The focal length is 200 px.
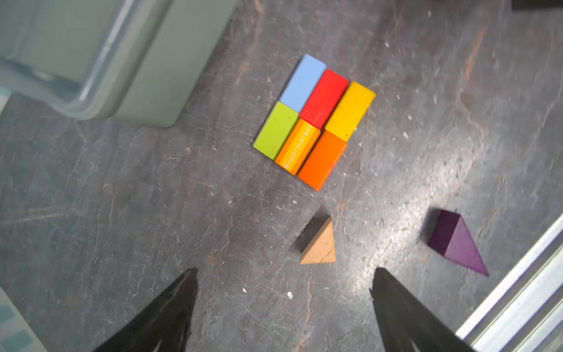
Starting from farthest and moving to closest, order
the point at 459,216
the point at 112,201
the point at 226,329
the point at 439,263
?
the point at 112,201, the point at 226,329, the point at 439,263, the point at 459,216

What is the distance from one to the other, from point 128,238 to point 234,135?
0.216 m

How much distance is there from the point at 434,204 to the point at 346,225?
0.314 ft

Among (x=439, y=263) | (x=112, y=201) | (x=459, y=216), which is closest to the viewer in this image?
(x=459, y=216)

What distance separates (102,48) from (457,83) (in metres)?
0.343

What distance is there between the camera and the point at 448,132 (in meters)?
0.214

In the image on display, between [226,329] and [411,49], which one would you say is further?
[226,329]

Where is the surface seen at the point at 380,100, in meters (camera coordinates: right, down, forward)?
(0.112, -0.076, 0.228)

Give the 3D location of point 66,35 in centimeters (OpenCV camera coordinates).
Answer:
(-16.4, -9.4, 14.7)

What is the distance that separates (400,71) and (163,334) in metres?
0.285

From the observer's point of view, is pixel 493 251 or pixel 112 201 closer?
pixel 493 251

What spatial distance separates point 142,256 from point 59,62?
23.8 centimetres

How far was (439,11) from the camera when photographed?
0.219 metres

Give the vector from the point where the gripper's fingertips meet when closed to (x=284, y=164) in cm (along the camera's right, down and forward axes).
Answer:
(0.1, -5.7, 13.9)

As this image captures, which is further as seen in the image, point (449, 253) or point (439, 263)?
point (439, 263)

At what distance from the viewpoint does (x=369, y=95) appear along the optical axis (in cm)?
21.7

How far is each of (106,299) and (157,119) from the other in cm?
27.0

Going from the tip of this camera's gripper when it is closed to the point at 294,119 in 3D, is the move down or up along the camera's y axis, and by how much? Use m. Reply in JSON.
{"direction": "up", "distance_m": 0.107}

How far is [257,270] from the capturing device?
252 millimetres

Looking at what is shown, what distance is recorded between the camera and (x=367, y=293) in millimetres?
227

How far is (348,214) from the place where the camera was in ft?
0.762

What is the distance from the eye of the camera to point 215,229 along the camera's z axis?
0.264m

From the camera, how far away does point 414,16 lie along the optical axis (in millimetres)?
224

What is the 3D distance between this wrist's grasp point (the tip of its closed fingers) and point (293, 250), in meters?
0.155

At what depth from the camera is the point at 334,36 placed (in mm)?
241

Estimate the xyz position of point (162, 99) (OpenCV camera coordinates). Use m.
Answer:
(-0.141, -0.078, 0.228)

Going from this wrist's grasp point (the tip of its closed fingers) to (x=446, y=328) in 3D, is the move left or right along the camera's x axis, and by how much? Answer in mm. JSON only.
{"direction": "right", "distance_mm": 51}
